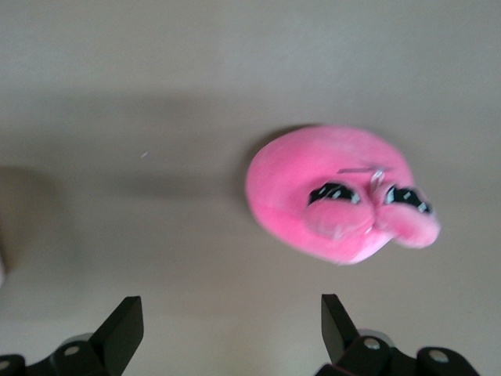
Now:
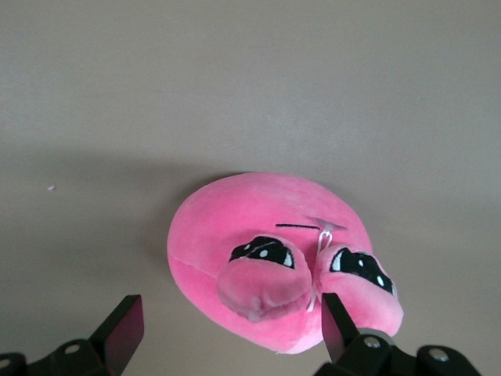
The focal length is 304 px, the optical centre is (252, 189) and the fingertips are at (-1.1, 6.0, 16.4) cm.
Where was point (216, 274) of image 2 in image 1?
[295, 212]
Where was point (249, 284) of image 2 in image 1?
[331, 217]
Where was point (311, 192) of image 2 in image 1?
[363, 140]
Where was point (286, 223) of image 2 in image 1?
[346, 169]
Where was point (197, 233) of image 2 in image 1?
[275, 183]
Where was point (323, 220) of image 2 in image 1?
[375, 163]
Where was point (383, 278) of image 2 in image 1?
[424, 205]
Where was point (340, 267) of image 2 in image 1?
[391, 200]
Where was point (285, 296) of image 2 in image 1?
[356, 223]
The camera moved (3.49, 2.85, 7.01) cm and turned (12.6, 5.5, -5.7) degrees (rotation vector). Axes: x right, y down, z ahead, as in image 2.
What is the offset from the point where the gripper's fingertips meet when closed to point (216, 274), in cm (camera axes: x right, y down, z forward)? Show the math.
Match in image 1: (295, 212)
Lens distortion: small
Without the rotation = (295, 212) rotated by (-12.6, -5.5, 5.7) degrees = (261, 284)
Disparity in x = 261 - 216 = 45 px
Pixels from centre = 261 - 252 = 9 px
Depth = (focal length * move right - pixels from centre * move ahead) / disparity = (304 * 3.49 - 9 * 7.01) / 45 = (1060.96 - 63.09) / 45 = 997.87 / 45 = 22.2 cm
Right of the camera = (x - centre x) * depth / focal length = (216 - 252) * 22.2 / 304 = -2.6 cm
Down from the camera = (y - centre y) * depth / focal length = (274 - 189) * 22.2 / 304 = 6.2 cm
From the fingertips = (right, down, depth) - fingertips = (-2.6, 6.2, 22.2) - (-1.1, 6.0, 16.4) = (-1.5, 0.2, 5.8) cm
Between the fingers? no
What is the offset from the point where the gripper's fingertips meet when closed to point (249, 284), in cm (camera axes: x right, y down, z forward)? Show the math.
Match in image 1: (331, 217)
Lens distortion: small
Without the rotation = (331, 217) rotated by (-12.6, -5.5, 5.7) degrees = (297, 292)
Disparity in x = 297 - 249 = 48 px
Pixels from centre = 297 - 252 = 45 px
Depth = (focal length * move right - pixels from centre * move ahead) / disparity = (304 * 3.49 - 45 * 7.01) / 48 = (1060.96 - 315.45) / 48 = 745.51 / 48 = 15.5 cm
Right of the camera = (x - centre x) * depth / focal length = (249 - 252) * 15.5 / 304 = -0.2 cm
Down from the camera = (y - centre y) * depth / focal length = (284 - 189) * 15.5 / 304 = 4.8 cm
From the fingertips = (right, down, depth) - fingertips = (-0.2, 4.8, 15.5) - (-1.1, 6.0, 16.4) = (0.9, -1.2, -0.9) cm
Between the fingers? maybe
